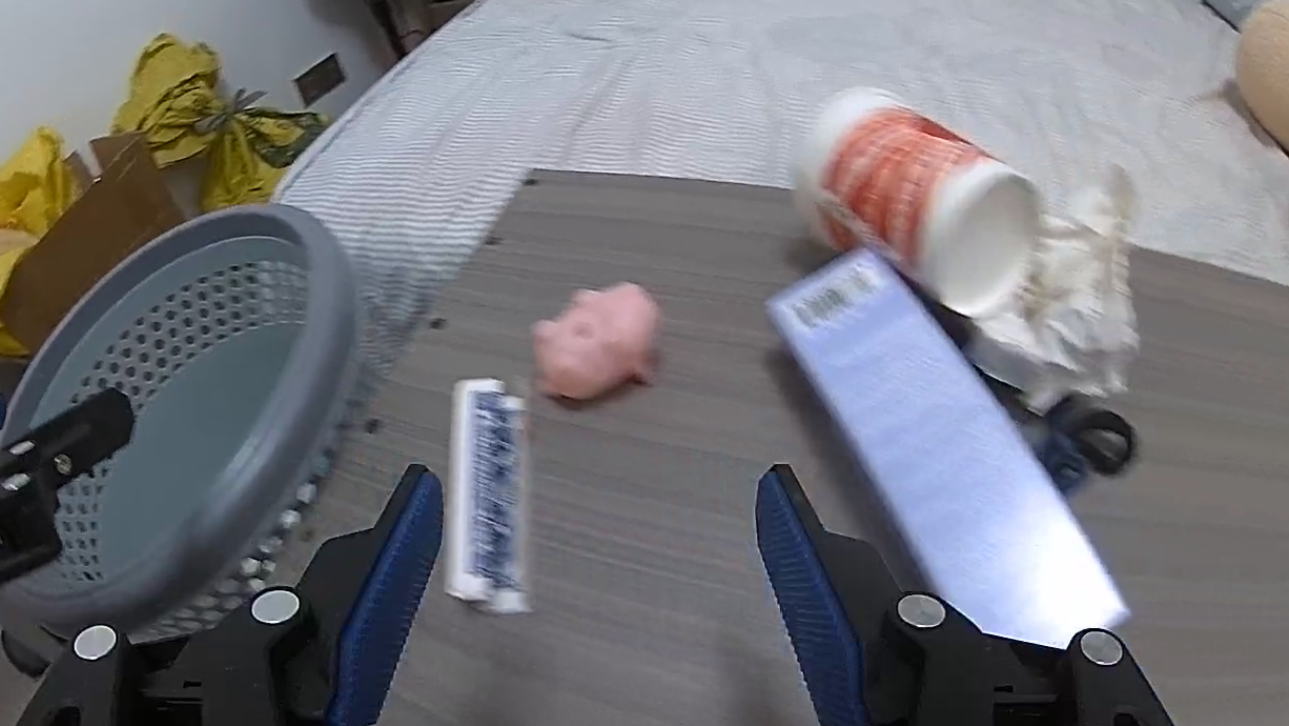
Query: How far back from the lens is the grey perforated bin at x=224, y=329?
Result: ~40.0 cm
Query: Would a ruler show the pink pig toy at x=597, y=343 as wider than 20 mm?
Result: yes
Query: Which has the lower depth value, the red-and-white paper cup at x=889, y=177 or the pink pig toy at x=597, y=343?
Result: the red-and-white paper cup
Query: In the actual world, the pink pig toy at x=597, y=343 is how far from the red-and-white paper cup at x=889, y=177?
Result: ~11.8 cm
